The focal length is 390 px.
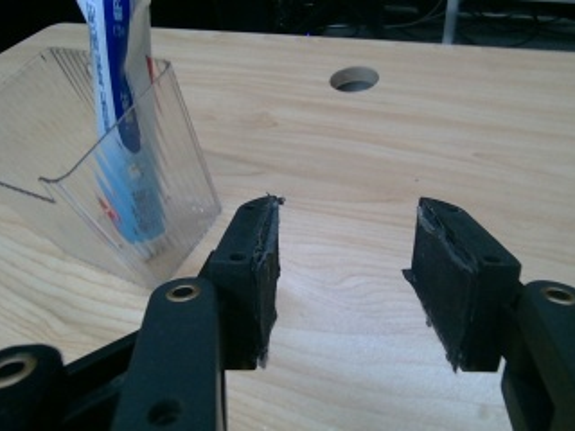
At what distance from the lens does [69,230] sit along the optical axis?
238mm

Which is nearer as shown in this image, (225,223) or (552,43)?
(225,223)

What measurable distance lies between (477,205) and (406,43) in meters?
0.242

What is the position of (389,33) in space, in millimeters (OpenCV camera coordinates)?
(454, -814, 1707)

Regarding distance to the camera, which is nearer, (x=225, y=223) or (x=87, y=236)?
(x=87, y=236)

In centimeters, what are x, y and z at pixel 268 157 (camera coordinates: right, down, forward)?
(-1.5, -4.9, 33.3)

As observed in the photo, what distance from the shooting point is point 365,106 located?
0.356 metres

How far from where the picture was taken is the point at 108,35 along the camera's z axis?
0.179m

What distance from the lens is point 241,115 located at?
15.01 inches

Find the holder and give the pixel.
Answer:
[70,162]

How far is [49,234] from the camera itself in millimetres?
275

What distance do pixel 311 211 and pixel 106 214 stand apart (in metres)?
0.134

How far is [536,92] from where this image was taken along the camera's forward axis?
0.326 m

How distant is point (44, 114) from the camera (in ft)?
0.883

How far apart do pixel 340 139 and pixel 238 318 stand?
274mm

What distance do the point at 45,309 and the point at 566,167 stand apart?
0.374 metres

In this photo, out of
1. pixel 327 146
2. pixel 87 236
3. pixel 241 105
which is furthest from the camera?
pixel 241 105

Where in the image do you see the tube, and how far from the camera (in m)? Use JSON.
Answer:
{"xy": [119, 115], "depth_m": 0.200}

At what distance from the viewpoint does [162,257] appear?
0.836 feet
